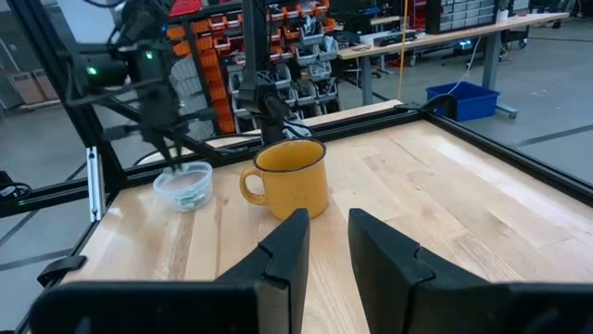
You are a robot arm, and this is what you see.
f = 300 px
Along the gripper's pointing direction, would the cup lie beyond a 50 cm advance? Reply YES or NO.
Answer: NO
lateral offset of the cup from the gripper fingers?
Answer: 2.6 cm left
